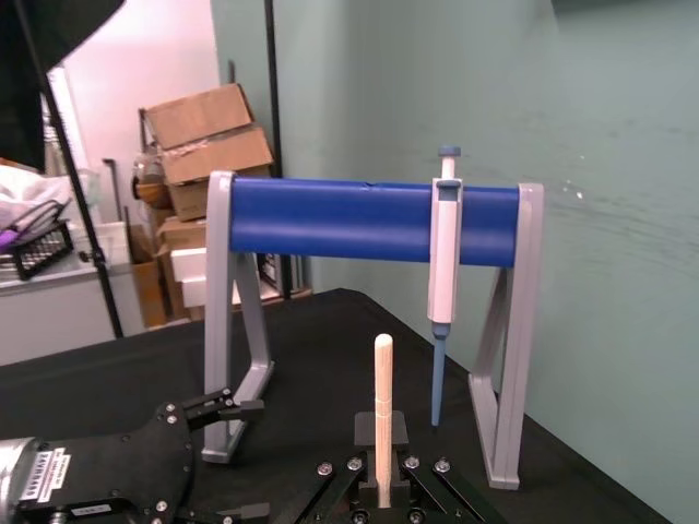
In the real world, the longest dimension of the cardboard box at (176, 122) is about 353 mm.
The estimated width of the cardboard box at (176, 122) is 146 mm.
